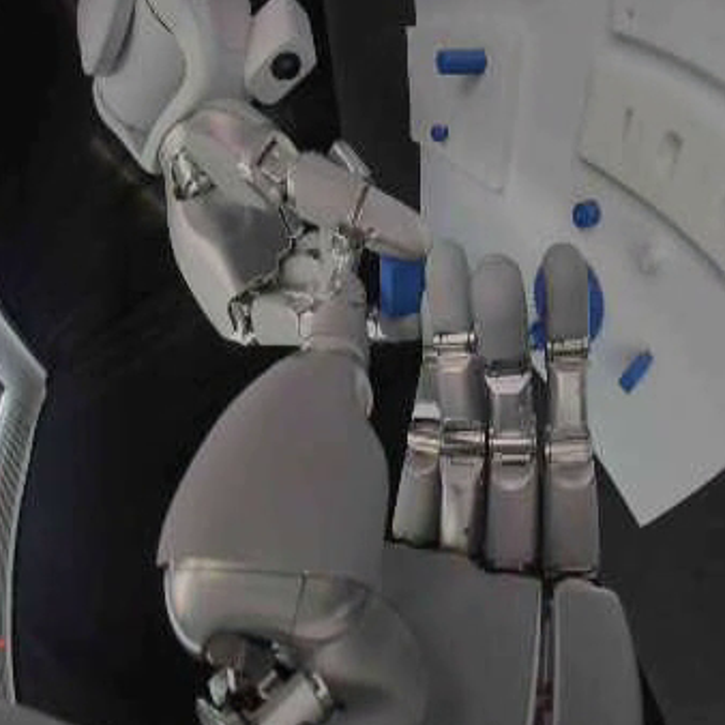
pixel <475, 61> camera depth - 6.0 in
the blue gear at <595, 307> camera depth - 6.0 in
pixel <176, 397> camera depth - 36.7 in
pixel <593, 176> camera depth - 4.9 in
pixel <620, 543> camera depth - 6.6 in
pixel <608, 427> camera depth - 6.6 in
